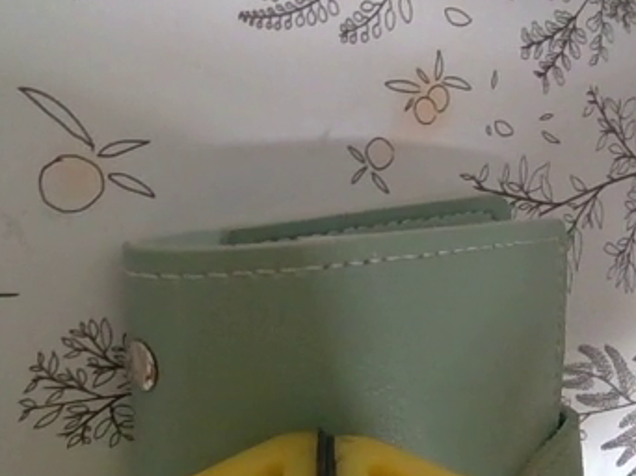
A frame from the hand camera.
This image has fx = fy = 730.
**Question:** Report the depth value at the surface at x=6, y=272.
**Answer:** Close to 9.3 cm.

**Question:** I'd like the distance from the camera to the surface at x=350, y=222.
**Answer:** The depth is 12.2 cm.

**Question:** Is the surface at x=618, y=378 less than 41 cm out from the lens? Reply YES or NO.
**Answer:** YES

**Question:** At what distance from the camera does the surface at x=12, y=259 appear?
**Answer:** The surface at x=12, y=259 sits about 9.3 cm away.

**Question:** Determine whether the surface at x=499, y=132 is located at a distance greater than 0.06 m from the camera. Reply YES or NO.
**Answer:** YES

